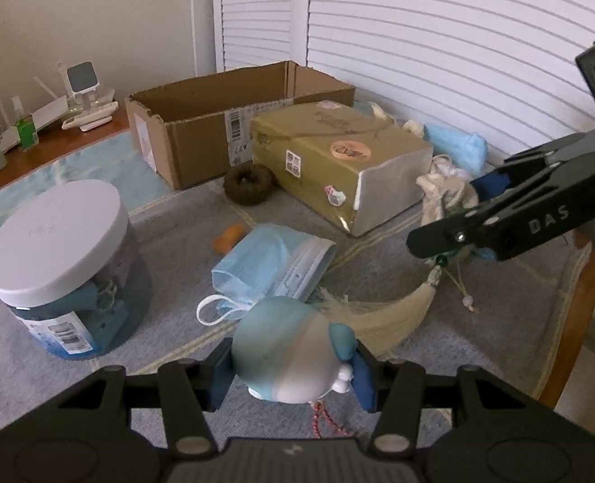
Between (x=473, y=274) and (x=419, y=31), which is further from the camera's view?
(x=419, y=31)

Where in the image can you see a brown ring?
[248, 182]

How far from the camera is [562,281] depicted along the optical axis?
0.220 metres

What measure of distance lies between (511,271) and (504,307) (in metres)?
0.042

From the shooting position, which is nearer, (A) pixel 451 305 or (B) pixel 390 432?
(B) pixel 390 432

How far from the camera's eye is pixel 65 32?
1.983 ft

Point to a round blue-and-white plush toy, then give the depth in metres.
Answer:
[289, 356], 0.121 metres

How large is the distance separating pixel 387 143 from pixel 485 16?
0.267 metres

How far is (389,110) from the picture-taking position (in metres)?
0.496

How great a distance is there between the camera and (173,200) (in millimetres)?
289

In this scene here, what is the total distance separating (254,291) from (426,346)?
0.349 ft

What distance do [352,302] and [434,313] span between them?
5.5 centimetres

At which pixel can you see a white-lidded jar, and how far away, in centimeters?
(63, 270), 13.2 centimeters

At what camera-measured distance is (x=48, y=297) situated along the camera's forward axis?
130 millimetres

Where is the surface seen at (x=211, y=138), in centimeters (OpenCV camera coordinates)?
(-7.6, -9.3, 28.5)

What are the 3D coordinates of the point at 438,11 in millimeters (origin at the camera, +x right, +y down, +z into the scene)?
(188, -313, 345)

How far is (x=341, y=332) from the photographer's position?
0.130 m

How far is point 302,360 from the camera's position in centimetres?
12.2

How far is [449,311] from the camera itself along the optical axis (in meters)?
0.202

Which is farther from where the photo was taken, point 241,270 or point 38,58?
point 38,58
